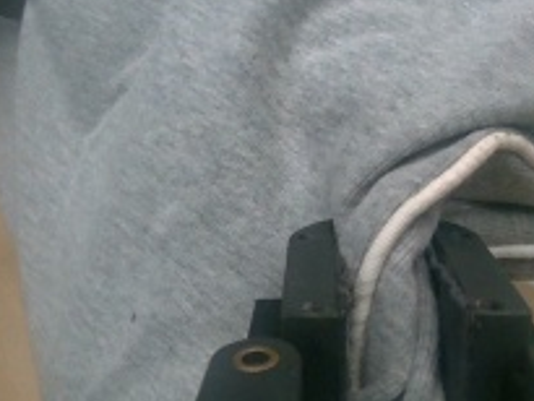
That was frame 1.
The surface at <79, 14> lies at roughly one hundred fifty-seven millimetres from the camera.
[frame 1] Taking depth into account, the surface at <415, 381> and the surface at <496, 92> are forty-eight millimetres apart.
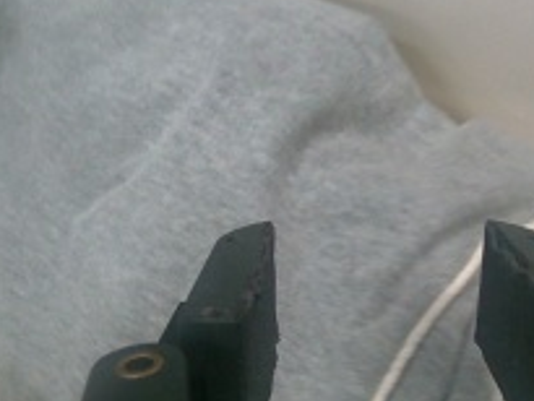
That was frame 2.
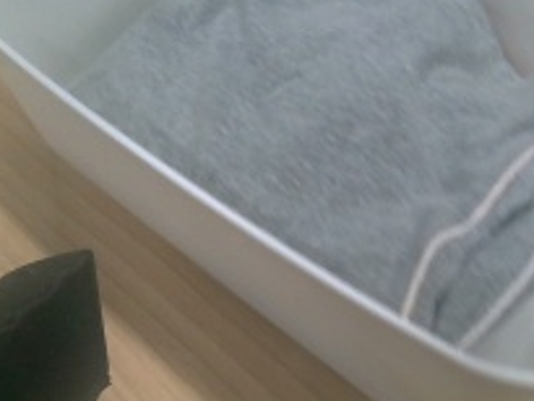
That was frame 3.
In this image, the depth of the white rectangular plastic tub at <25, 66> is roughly one hundred eighty-seven millimetres.
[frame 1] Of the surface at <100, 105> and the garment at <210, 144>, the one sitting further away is the surface at <100, 105>.
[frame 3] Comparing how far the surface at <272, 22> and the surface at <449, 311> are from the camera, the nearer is the surface at <449, 311>.
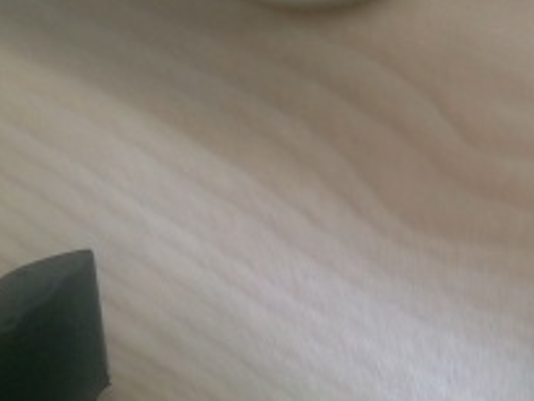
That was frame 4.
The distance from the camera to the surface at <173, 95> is one hundred thirty-six millimetres.
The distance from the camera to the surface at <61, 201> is one hundred twenty-four millimetres.
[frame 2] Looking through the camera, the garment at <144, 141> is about one hundred seventy-six millimetres away.
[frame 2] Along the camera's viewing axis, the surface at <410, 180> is one hundred fifty millimetres out.
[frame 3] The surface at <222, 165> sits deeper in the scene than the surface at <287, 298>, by forty-five millimetres.
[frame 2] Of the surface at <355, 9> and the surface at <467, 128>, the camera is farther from the surface at <355, 9>.
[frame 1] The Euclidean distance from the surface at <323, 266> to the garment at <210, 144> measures forty millimetres.
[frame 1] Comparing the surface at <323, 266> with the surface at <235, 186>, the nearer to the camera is the surface at <323, 266>.
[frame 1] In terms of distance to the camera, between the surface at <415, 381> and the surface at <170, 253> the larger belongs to the surface at <170, 253>.
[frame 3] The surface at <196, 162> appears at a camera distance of two hundred thirty-five millimetres.
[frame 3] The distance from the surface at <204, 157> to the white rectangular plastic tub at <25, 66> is seventy-three millimetres.
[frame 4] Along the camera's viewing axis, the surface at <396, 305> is one hundred three millimetres out.
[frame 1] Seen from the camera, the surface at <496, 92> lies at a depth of ninety millimetres.
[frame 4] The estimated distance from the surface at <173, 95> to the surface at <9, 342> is eighty millimetres.
